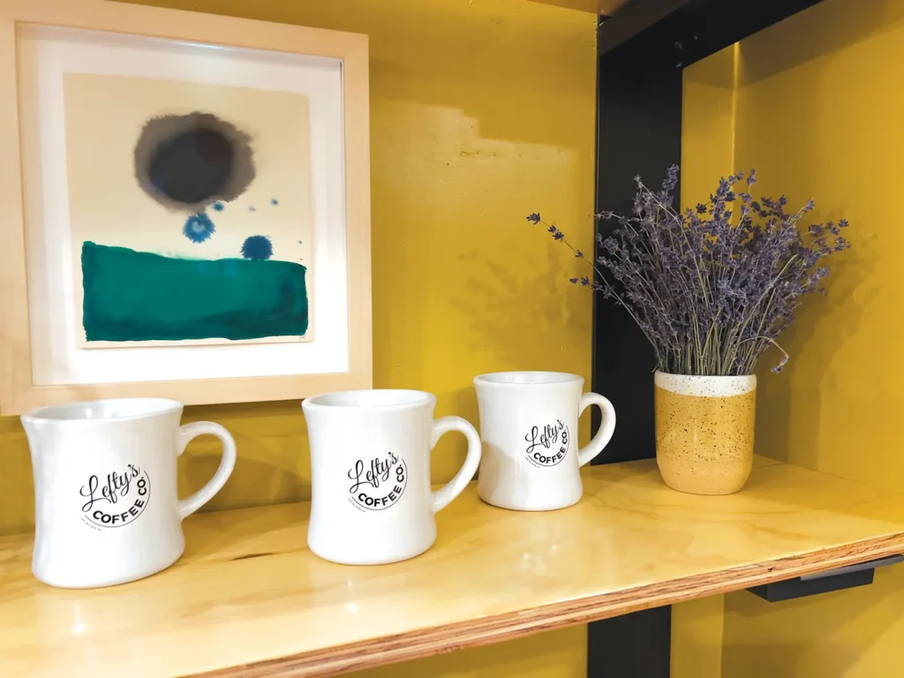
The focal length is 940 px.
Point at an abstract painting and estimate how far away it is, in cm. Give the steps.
Position in the image: (188, 212)
Opposite edges: (137, 79), (237, 339)
Span in pixels = √((237 − 137)² + (339 − 79)²) = 279 px
Actual span ≈ 18.6 cm
Depth = focal length × actual span / span in pixels = 940 × 18.6 / 279 = 62.7 cm
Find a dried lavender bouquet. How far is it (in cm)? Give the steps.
Position in the image: (709, 272)
Opposite edges: (570, 280), (828, 272)
Span in pixels = √((828 − 570)² + (280 − 272)²) = 258 px
Actual span ≈ 18.4 cm
Depth = focal length × actual span / span in pixels = 940 × 18.4 / 258 = 67.0 cm
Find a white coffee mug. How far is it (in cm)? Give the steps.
Position in the image: (112, 488)
Opposite edges: (54, 584), (164, 400)
Span in pixels = √((164 − 54)² + (584 − 400)²) = 214 px
Actual span ≈ 12.3 cm
Depth = focal length × actual span / span in pixels = 940 × 12.3 / 214 = 54.0 cm
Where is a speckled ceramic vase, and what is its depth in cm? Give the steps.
Position in the image: (705, 431)
Opposite edges: (704, 377), (707, 493)
Span in pixels = √((707 − 704)² + (493 − 377)²) = 116 px
Actual span ≈ 8.2 cm
Depth = focal length × actual span / span in pixels = 940 × 8.2 / 116 = 66.4 cm
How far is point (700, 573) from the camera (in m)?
0.55
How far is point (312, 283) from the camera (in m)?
0.66
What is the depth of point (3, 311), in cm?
58.6
